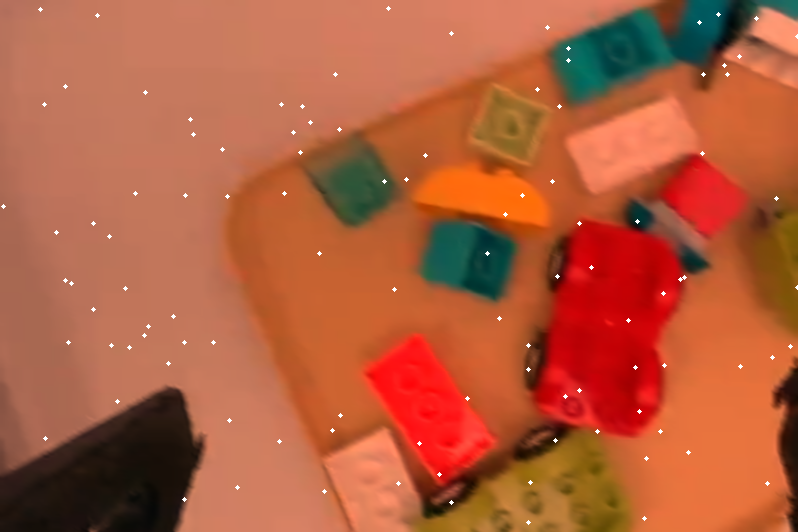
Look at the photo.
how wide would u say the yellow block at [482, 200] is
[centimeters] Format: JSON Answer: {"answer_cm": 2.3}
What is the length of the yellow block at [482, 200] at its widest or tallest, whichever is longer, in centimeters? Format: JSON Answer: {"answer_cm": 6.2}
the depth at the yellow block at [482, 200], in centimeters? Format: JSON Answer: {"answer_cm": 28.6}
